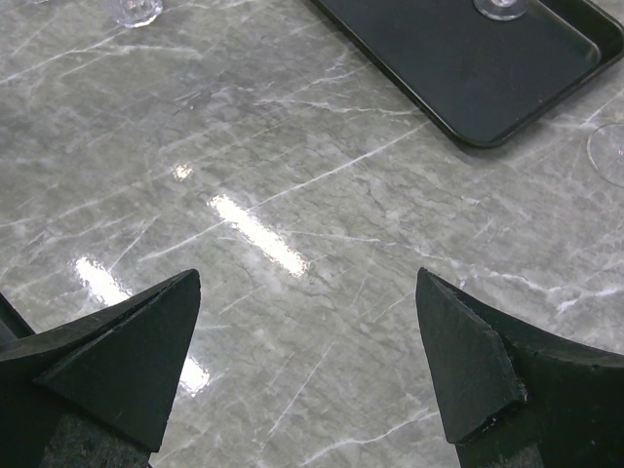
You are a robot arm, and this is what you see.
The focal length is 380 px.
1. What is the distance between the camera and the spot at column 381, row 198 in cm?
Looks like 37.3 centimeters.
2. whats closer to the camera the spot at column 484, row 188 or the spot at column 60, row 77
That would be the spot at column 484, row 188.
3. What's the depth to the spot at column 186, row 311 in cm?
Estimated at 13.4 centimeters.
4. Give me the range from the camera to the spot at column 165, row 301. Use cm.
Its depth is about 11.6 centimeters.
